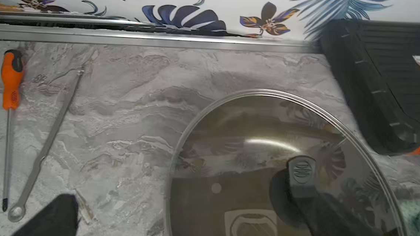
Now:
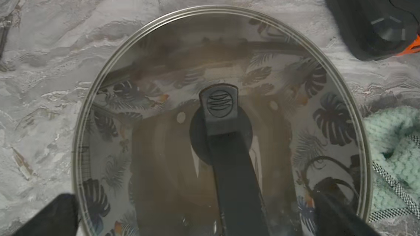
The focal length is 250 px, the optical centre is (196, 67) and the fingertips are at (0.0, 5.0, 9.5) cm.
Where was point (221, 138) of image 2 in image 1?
[307, 202]
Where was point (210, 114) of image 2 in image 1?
[293, 179]
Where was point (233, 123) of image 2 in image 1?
[311, 190]
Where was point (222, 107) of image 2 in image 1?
[303, 175]
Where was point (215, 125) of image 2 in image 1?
[299, 190]
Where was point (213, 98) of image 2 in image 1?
[298, 167]
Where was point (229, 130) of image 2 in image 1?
[309, 195]
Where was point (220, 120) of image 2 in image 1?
[302, 186]
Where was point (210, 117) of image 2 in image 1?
[294, 182]
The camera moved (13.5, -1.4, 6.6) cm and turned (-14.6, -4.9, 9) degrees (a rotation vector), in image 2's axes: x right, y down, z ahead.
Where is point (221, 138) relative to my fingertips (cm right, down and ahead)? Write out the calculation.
In image 1: (307, 202)
Lens distortion: small
Without the rotation = (307, 202) rotated by (14.6, 4.9, -9) degrees = (337, 113)
Shift in x = 337 - 221 = 116 px
Pixels from centre = 337 - 196 = 141 px
Depth = (focal length * move right - pixels from centre * move ahead) / shift = (250 * 13.5 - 141 * 6.6) / 116 = (3375 - 930.6) / 116 = 2444.4 / 116 = 21.1 cm
Right of the camera ~ 2.2 cm
Down from the camera ~ 5.6 cm
Offset = (right, down, depth) - fingertips = (2.2, 5.6, 21.1) - (0.0, 5.0, 9.5) = (2.2, 0.6, 11.6) cm
Would closing now pinch that exact spot? no
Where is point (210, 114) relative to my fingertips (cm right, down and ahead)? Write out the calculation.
In image 1: (293, 179)
Lens distortion: small
Without the rotation = (293, 179) rotated by (14.6, 4.9, -9) degrees = (322, 95)
Shift in x = 322 - 210 = 112 px
Pixels from centre = 322 - 196 = 126 px
Depth = (focal length * move right - pixels from centre * move ahead) / shift = (250 * 13.5 - 126 * 6.6) / 112 = (3375 - 831.6) / 112 = 2543.4 / 112 = 22.7 cm
Right of the camera ~ 1.3 cm
Down from the camera ~ 4.0 cm
Offset = (right, down, depth) - fingertips = (1.3, 4.0, 22.7) - (0.0, 5.0, 9.5) = (1.3, -1.0, 13.2) cm
Would closing now pinch that exact spot? no
